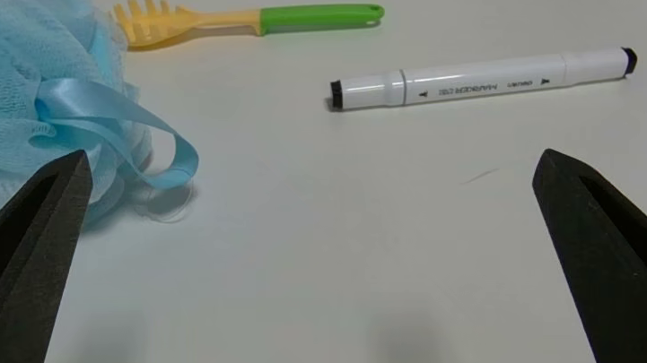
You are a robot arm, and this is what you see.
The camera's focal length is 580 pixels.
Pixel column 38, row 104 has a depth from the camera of 8 in.
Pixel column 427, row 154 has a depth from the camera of 11 in.
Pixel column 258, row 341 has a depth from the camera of 8 in.
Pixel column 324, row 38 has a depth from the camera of 14 in.
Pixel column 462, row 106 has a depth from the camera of 12 in.
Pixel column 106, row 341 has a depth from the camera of 8 in.
